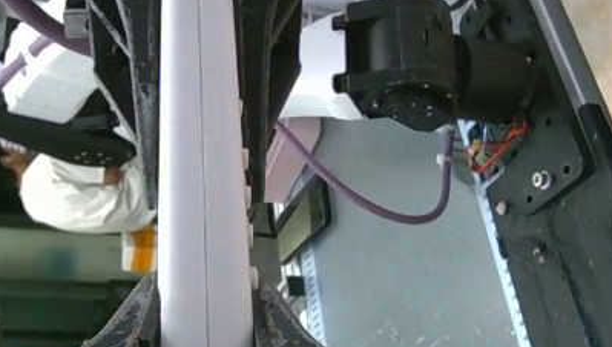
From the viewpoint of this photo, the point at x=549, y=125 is 49 cm away.
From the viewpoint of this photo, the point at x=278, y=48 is 19 cm away.
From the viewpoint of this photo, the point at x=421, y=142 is 67 cm away.
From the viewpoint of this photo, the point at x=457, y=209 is 60 cm away.
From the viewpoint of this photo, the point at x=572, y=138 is 47 cm away.
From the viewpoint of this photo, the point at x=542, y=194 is 50 cm away.
